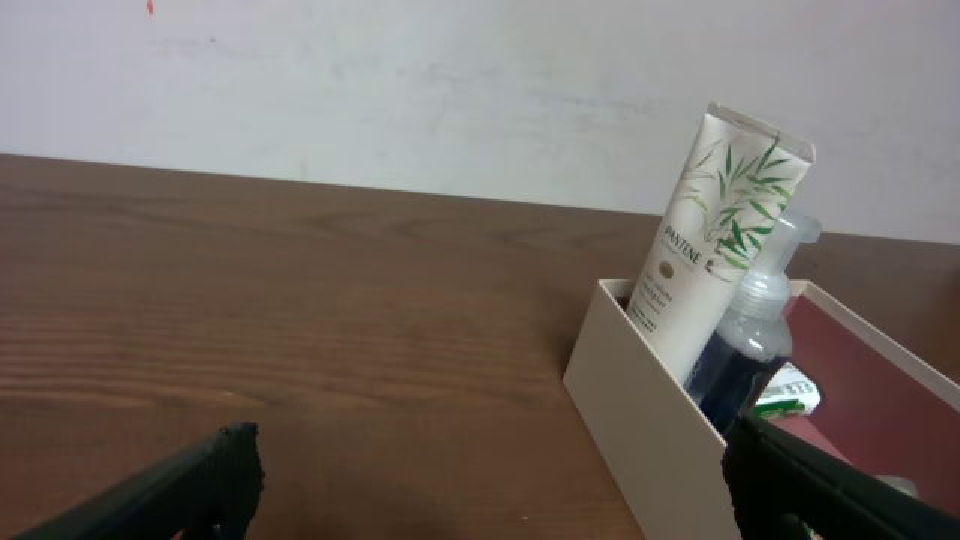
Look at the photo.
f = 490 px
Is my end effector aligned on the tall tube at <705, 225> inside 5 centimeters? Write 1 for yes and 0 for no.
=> 0
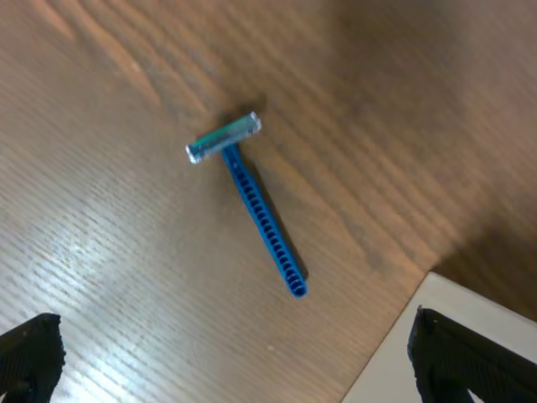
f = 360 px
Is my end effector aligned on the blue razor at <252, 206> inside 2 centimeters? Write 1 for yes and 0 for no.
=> 0
